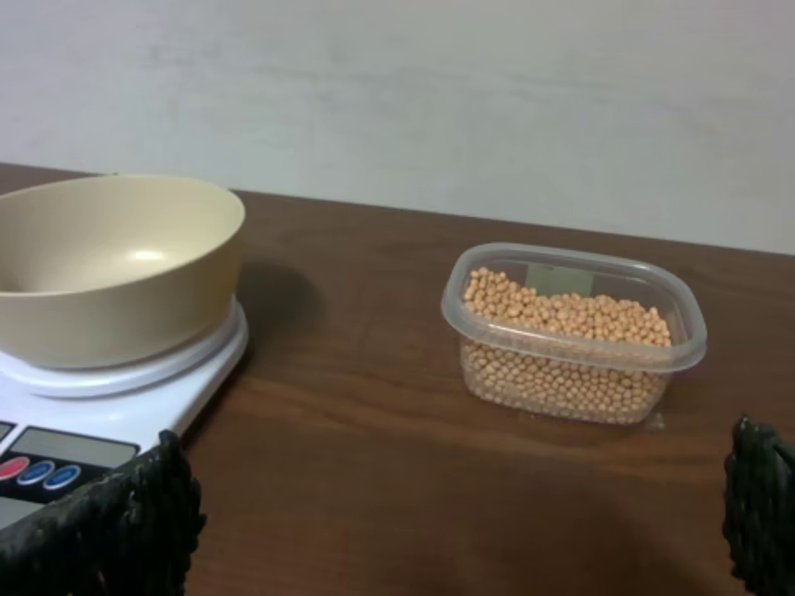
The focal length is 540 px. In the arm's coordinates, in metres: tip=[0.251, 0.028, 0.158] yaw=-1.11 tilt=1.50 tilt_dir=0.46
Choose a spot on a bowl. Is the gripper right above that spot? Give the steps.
Bowl: pixel (83, 267)
Spot straight below the gripper: below the picture
Gap right in the picture ≈ -0.254 m
Gap up in the picture ≈ 0.270 m
Picture right, in the arm's axes = (cos(yaw), sin(yaw)) = (cos(-1.11), sin(-1.11)) = (0.445, -0.896)
Picture up, in the arm's axes = (-sin(yaw), cos(yaw)) = (0.896, 0.445)
Move = gap right × picture right + gap up × picture up = -0.254 × (0.445, -0.896) + 0.270 × (0.896, 0.445) = (0.129, 0.348) m
Target = tip + move = (0.251, 0.028) + (0.129, 0.348) = (0.380, 0.376) m
Length of the move = √(0.129² + 0.348²) = 0.371 m
Lined up (within 0.02 m)? 0.371 ≥ 0.02, so no
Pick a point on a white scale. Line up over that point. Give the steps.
White scale: pixel (32, 429)
Spot straight below the gripper: below the picture
Gap right in the picture ≈ -0.216 m
Gap up in the picture ≈ 0.147 m
Picture right, in the arm's axes = (cos(yaw), sin(yaw)) = (cos(-1.11), sin(-1.11)) = (0.445, -0.896)
Picture up, in the arm's axes = (-sin(yaw), cos(yaw)) = (0.896, 0.445)
Move = gap right × picture right + gap up × picture up = -0.216 × (0.445, -0.896) + 0.147 × (0.896, 0.445) = (0.036, 0.259) m
Target = tip + move = (0.251, 0.028) + (0.036, 0.259) = (0.287, 0.287) m
Length of the move = √(0.036² + 0.259²) = 0.261 m
Lined up already (within 0.02 m)? 0.261 ≥ 0.02, so no
